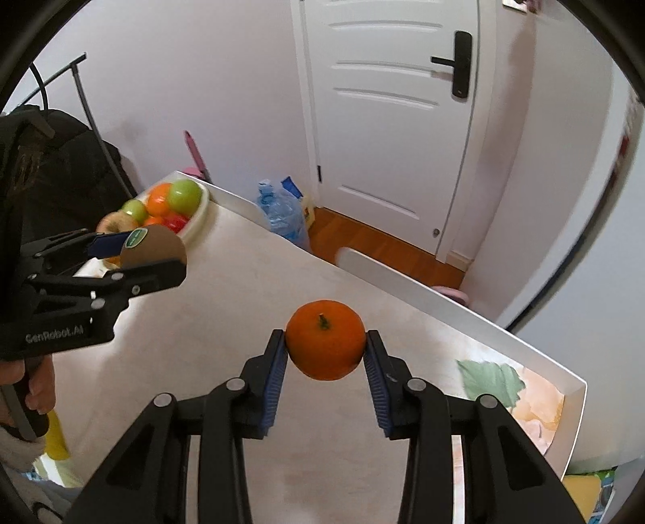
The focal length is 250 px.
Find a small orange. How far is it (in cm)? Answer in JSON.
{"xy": [325, 331], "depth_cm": 10.4}
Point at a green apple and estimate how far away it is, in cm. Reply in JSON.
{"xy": [184, 195], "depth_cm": 28.0}
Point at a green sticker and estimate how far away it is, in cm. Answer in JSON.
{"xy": [137, 235], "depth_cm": 12.9}
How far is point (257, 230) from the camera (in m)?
0.289
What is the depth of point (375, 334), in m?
0.110
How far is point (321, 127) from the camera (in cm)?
110.7
